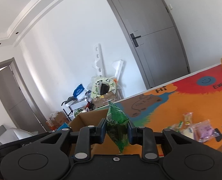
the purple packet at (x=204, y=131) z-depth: 19 centimetres
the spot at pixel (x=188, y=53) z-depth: 153 centimetres
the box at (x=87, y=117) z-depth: 38 centimetres
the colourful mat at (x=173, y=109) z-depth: 35 centimetres
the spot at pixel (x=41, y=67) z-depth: 221 centimetres
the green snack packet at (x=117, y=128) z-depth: 12 centimetres
